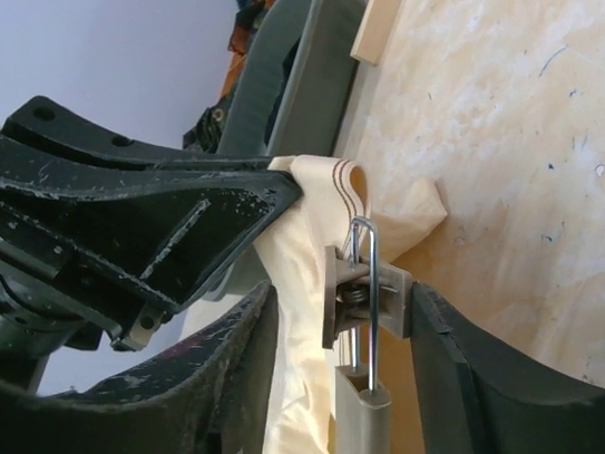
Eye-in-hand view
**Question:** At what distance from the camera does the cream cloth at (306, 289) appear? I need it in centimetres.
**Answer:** 19.9 centimetres.

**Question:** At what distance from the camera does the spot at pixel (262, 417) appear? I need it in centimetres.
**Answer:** 11.9 centimetres.

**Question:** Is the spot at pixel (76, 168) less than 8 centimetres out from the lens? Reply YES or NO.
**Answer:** NO.

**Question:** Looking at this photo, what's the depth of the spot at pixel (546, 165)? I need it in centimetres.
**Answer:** 20.9 centimetres.

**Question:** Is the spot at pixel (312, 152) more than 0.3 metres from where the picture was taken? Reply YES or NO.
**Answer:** YES.

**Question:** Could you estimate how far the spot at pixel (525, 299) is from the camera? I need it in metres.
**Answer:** 0.199 metres.

